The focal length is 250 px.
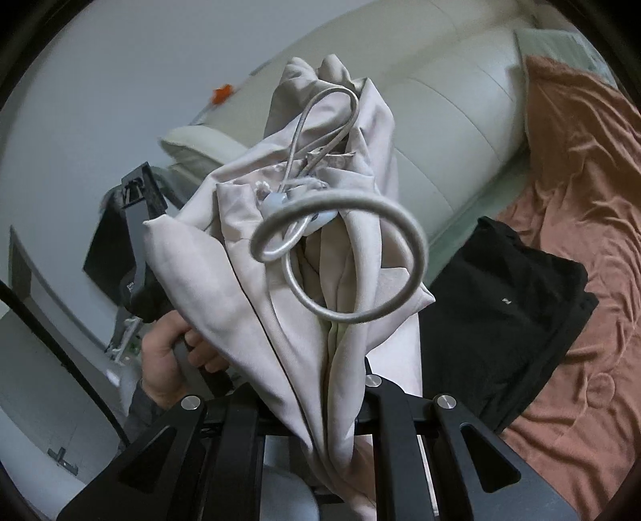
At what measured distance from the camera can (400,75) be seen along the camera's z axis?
18.92 inches

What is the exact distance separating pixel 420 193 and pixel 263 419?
0.55 meters

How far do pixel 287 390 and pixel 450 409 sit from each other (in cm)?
5.3

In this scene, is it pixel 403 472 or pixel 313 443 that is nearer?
pixel 403 472

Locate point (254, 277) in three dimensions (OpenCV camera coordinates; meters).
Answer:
(-0.020, 0.002, 0.077)

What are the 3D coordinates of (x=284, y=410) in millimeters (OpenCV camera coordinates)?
(-11, 44, 70)

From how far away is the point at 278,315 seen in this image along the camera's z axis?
3.00 inches

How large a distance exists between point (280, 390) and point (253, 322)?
23 mm

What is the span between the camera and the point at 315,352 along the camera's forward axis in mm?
78

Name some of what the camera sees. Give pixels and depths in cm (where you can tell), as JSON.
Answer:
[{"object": "grey drawstring", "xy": [356, 256]}, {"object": "beige garment", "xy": [242, 257], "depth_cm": 7.9}, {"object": "black garment", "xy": [500, 313]}, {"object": "rust-coloured sheet", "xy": [580, 200]}]

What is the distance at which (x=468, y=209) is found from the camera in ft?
1.79

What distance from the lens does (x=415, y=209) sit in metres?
0.52

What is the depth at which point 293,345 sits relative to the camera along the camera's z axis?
7.4 cm

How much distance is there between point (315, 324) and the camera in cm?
8.2

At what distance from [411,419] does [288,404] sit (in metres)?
0.04

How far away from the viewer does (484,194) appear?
1.698 feet

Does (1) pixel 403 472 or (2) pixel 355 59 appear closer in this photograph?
(1) pixel 403 472
